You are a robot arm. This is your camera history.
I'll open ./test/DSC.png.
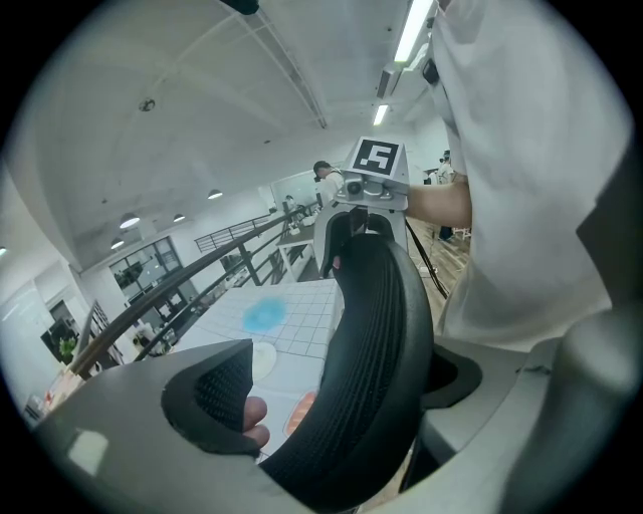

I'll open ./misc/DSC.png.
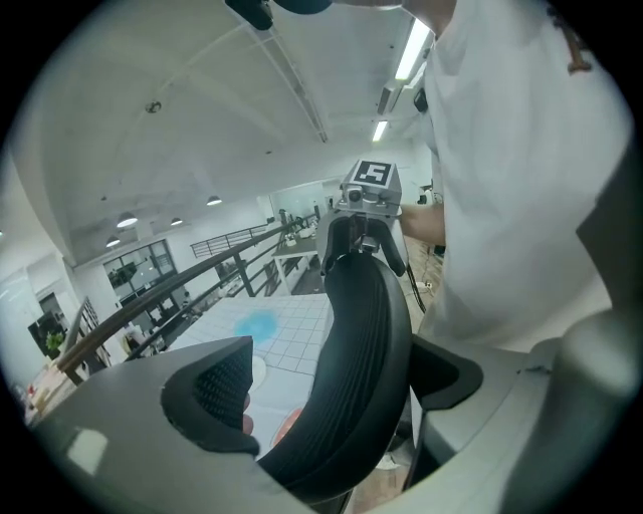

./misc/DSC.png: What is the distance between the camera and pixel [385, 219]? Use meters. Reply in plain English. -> Approximately 0.22 m.
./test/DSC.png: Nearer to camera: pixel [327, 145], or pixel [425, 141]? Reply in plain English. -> Pixel [425, 141] sits closer.
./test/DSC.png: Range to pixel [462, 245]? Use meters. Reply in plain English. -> Roughly 2.09 m from the viewpoint.
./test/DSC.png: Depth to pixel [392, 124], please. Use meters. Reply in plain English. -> It's roughly 3.60 m from the lens.
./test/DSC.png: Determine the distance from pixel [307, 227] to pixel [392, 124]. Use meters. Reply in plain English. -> 4.65 m
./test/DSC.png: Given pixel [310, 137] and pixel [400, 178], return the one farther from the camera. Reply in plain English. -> It's pixel [310, 137].
